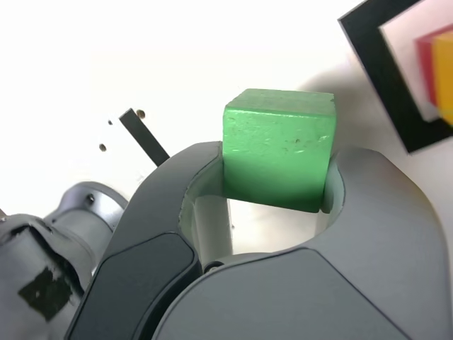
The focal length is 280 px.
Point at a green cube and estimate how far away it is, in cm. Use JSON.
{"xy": [279, 149], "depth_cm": 9.6}
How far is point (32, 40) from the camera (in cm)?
24.7
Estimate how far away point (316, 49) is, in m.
0.184
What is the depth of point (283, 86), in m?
0.201
